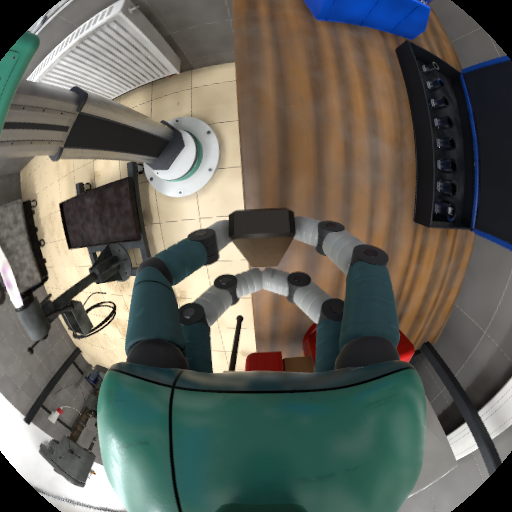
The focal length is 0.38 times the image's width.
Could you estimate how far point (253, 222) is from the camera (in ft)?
0.363

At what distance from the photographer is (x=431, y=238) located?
26.6 cm

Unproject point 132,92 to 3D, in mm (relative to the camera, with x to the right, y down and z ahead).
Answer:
(-831, -1100, 779)

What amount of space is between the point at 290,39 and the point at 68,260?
86.76 inches

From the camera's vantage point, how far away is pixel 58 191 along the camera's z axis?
101.4 cm

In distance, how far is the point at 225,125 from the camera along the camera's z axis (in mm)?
901

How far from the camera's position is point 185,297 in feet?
4.292

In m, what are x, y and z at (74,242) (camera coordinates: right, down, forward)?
(-1.311, -0.098, 0.964)

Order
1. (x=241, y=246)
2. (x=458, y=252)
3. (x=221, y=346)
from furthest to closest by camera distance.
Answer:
(x=221, y=346) → (x=458, y=252) → (x=241, y=246)

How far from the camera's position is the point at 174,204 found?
3.519 feet

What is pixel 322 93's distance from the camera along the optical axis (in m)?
0.197

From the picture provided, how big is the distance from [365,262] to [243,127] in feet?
0.794

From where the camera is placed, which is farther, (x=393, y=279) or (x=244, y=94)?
(x=393, y=279)

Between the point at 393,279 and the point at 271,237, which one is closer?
the point at 271,237

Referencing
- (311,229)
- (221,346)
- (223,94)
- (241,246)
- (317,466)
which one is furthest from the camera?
(221,346)

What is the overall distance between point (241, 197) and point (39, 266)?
3.675 ft

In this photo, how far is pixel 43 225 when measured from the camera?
1.129 metres

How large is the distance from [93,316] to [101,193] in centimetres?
145.4

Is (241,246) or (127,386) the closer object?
(127,386)

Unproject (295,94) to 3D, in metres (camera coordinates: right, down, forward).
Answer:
(0.055, -0.226, 0.201)

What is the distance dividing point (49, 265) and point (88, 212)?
1.403 meters

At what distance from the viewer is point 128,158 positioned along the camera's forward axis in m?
0.617

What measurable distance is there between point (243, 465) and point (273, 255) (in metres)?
0.166
